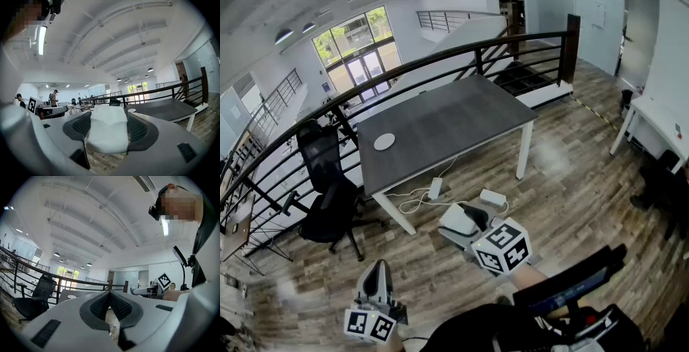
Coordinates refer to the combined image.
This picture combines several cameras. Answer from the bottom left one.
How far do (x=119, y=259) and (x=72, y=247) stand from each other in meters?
4.63

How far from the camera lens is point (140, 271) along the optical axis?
433.1cm

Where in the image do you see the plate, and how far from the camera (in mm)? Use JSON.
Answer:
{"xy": [71, 296], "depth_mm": 698}

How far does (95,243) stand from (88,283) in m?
3.29

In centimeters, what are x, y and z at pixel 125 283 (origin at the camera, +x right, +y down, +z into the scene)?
(92.3, 112.5, 290.2)

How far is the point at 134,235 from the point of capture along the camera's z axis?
89.64 inches

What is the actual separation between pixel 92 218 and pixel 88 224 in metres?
0.37

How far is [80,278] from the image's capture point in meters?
6.22

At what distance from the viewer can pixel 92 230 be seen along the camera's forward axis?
2719 mm

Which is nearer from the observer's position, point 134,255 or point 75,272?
point 134,255

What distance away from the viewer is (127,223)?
1776 millimetres

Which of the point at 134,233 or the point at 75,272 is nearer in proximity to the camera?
the point at 134,233

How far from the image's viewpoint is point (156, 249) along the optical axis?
219.8cm

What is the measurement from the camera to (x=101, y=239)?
3.47 meters

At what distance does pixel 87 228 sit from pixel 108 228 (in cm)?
126.0

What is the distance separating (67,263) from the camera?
5.55 m

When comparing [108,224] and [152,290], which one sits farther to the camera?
[108,224]

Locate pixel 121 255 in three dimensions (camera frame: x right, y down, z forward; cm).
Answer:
(81.3, -67.0, 383.0)
